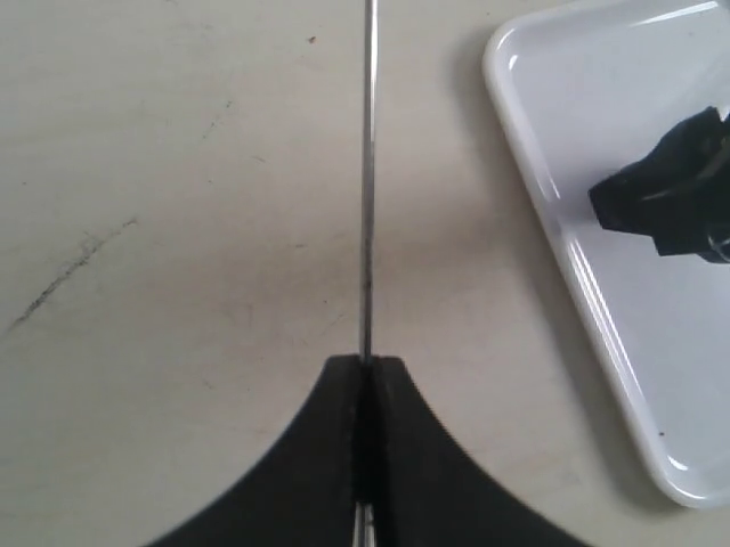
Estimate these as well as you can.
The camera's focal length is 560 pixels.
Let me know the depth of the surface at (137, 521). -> About 227 mm.
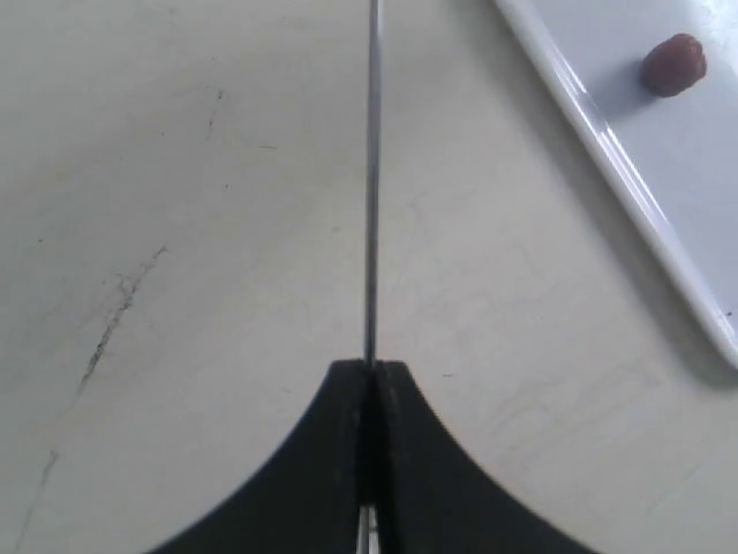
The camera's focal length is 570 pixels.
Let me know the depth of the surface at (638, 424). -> About 273 mm.
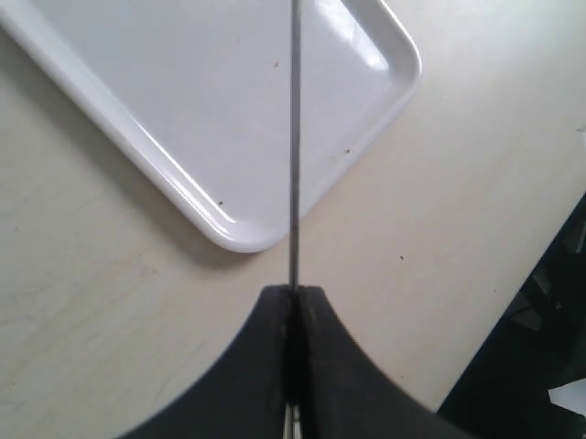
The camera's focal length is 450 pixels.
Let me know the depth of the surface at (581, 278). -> About 451 mm.
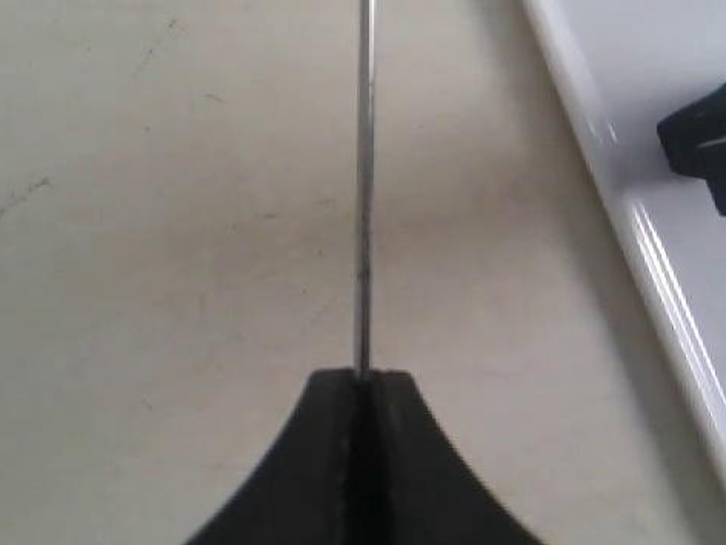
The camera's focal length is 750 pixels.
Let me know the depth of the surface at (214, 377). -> About 249 mm.
